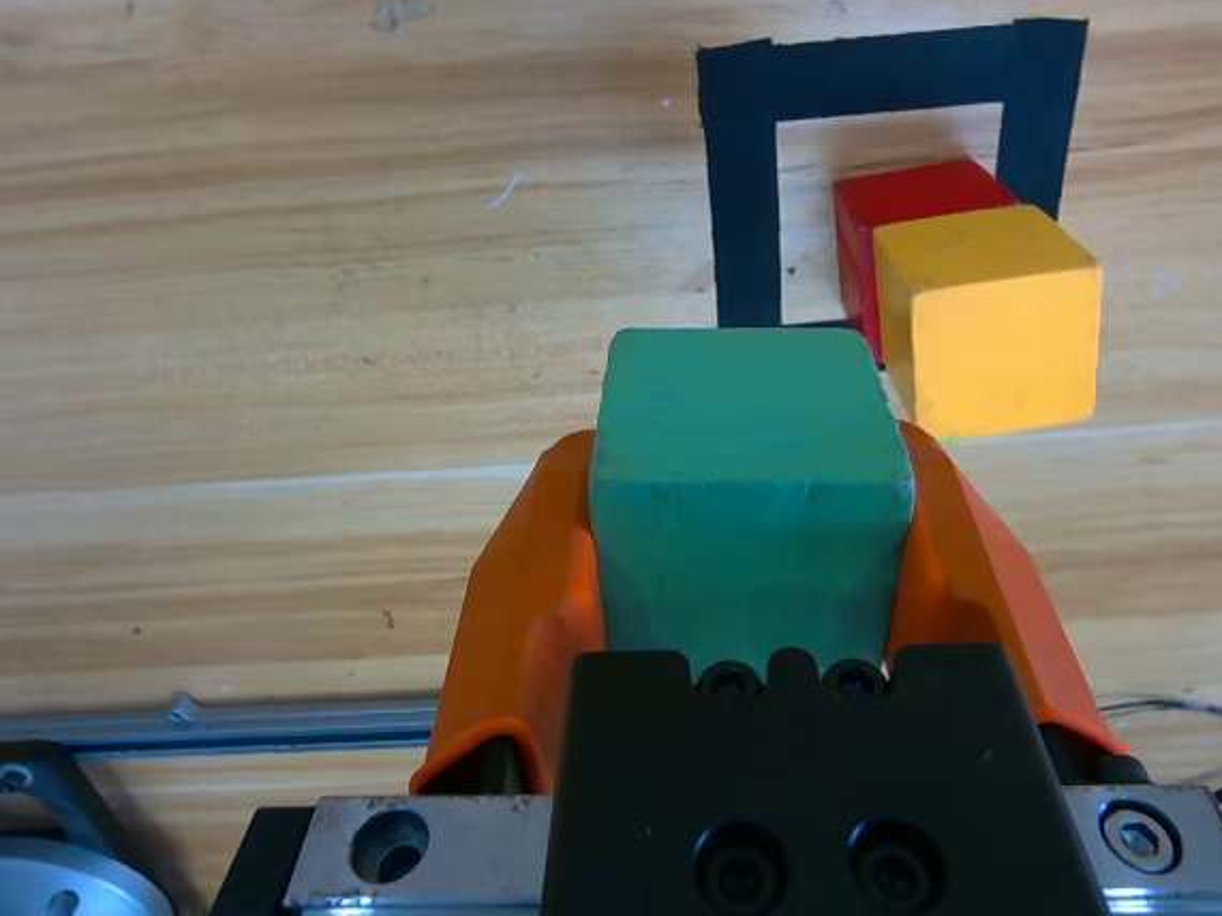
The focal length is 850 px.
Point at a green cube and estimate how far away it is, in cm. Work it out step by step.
Location: (745, 486)
Edges: (591, 502), (912, 502)
Size in the image = 912 - 591 = 321 px
Real size ≈ 4.1 cm
Distance from the camera = focal length · real size / size in the image = 850 · 4.1 / 321 = 10.9 cm
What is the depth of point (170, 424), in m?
0.29
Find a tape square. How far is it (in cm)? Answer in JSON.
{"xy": [745, 170], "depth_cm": 24.1}
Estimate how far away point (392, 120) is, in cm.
23.4
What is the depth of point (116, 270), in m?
0.26
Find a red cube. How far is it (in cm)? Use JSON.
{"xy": [910, 212], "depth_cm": 21.1}
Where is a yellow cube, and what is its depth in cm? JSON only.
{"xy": [991, 317], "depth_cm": 17.6}
